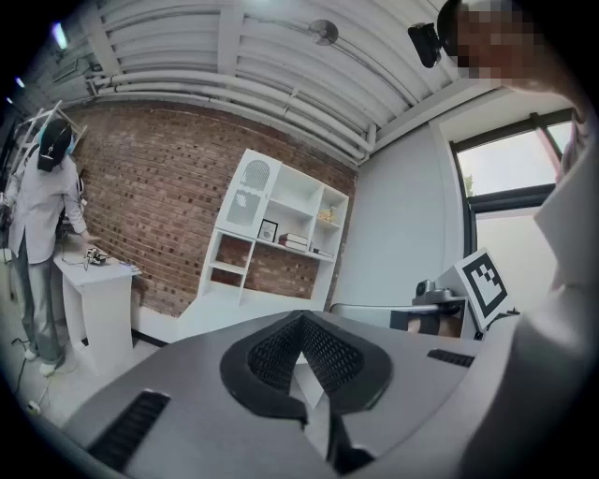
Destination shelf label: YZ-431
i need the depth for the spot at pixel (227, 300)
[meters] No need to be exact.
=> approx. 0.93 m
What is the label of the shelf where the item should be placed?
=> The item should be placed on the shelf labelled YZ-431.
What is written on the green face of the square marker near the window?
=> The face of the square marker near the window is not green; it bears a black-and-white pattern.
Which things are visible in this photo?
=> The photo shows two people, a bookcase, a small table, a brick wall, a window, a black-and-white square marker and gripper jaws.
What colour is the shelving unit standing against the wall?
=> White.
